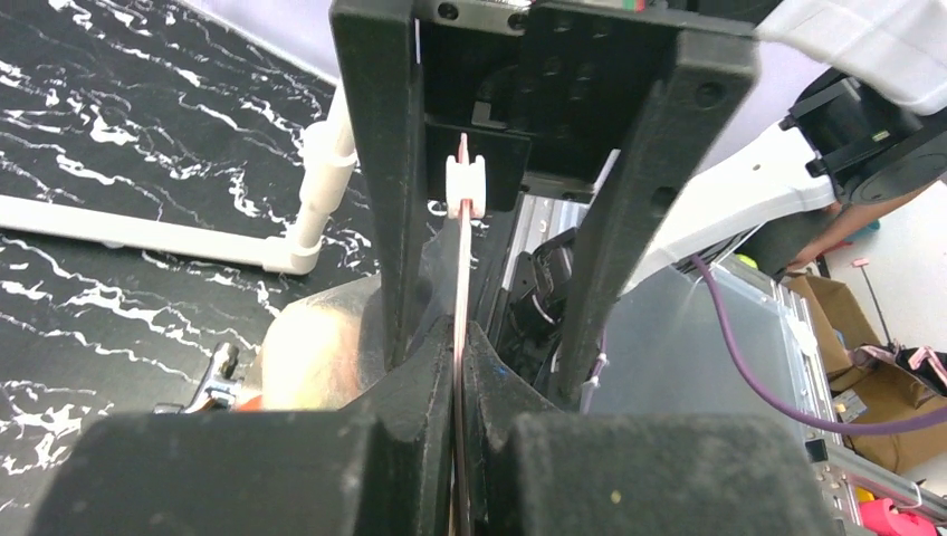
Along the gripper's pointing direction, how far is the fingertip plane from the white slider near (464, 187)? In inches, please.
1.3in.
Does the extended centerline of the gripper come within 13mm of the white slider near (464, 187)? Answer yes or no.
No.
